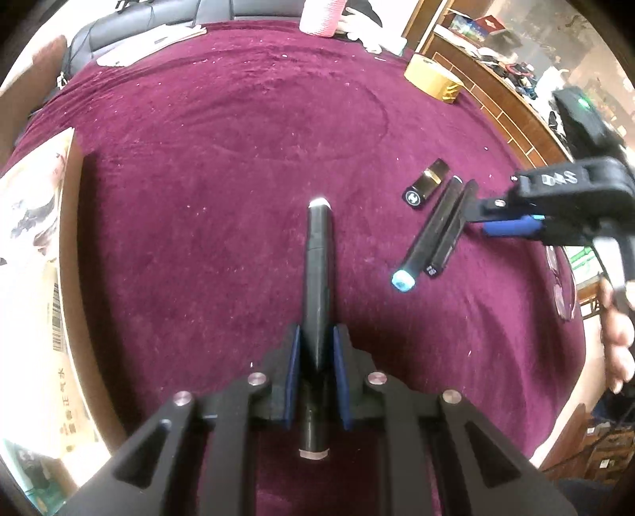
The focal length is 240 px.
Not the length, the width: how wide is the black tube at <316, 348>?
I'd estimate 16 mm.
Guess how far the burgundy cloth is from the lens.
The burgundy cloth sits about 163 mm away.
